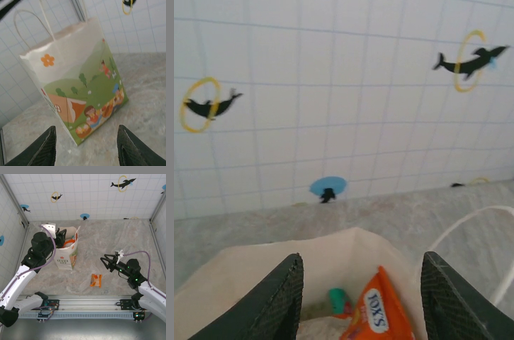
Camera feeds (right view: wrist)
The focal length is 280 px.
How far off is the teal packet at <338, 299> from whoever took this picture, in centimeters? 30.4 cm
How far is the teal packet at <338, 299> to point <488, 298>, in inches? 13.6 in
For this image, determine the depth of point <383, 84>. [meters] 0.558 m
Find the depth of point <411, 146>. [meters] 0.671 m
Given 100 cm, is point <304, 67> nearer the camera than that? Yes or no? yes
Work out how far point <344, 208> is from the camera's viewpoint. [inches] 25.8 in
